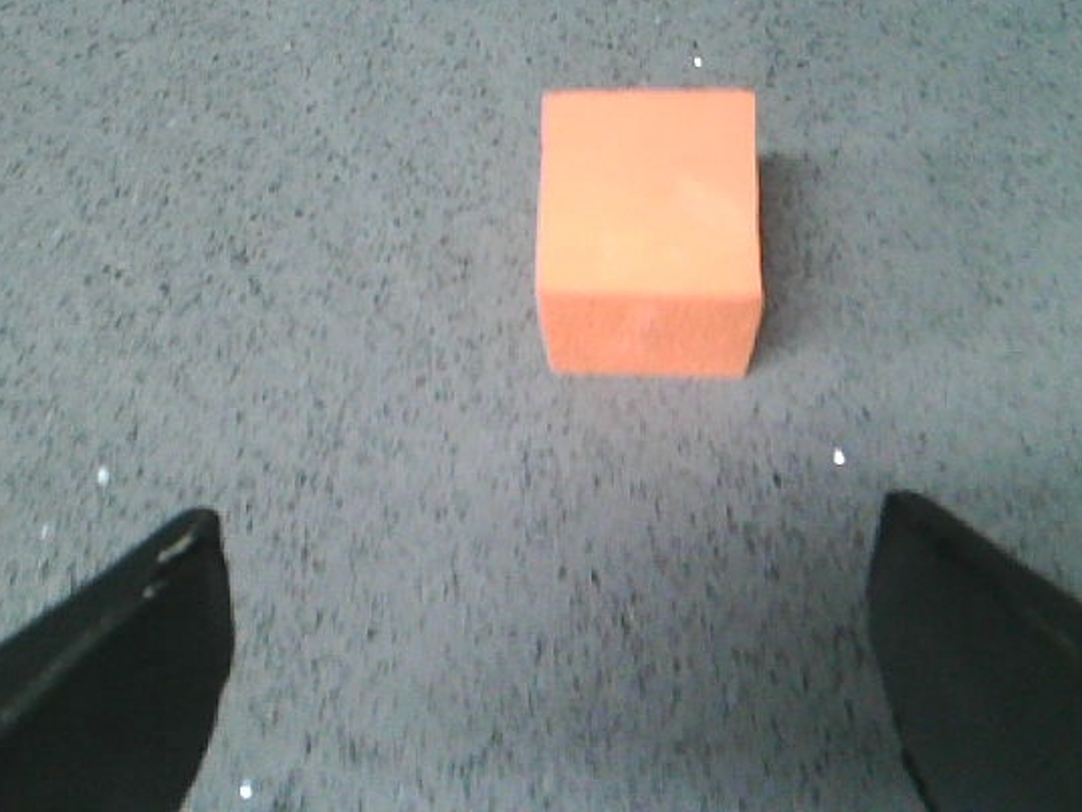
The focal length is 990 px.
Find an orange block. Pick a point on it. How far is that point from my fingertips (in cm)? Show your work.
Where the fingertips would meet: pixel (571, 576), depth ≈ 11.7 cm
Orange block: pixel (648, 287), depth ≈ 25.3 cm
Ahead = object depth - fingertip depth = 25.3 - 11.7 = 13.6 cm
Right of the fingertips ≈ 2.3 cm
Down from the fingertips ≈ -3.6 cm
Total distance = sqrt(ahead^2 + right^2 + down^2) = sqrt(13.6^2 + 2.3^2 + (-3.6)^2) = 14.3 cm
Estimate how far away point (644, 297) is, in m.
0.254
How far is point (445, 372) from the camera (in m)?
0.311
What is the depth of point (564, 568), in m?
0.282
